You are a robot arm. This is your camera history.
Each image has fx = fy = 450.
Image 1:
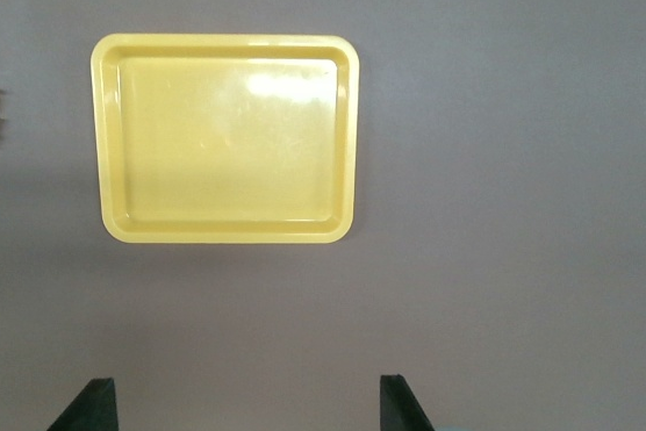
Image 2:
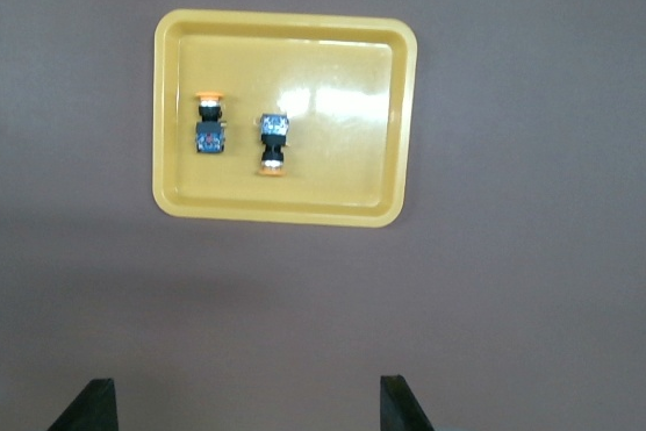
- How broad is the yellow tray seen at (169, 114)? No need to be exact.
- 332 mm
